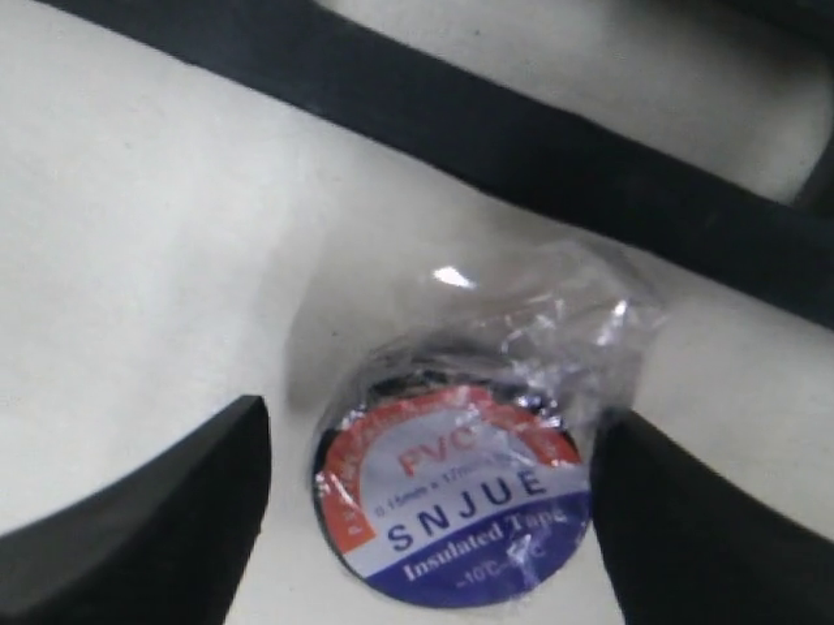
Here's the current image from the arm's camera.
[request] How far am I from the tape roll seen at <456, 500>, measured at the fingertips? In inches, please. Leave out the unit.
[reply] 0.4
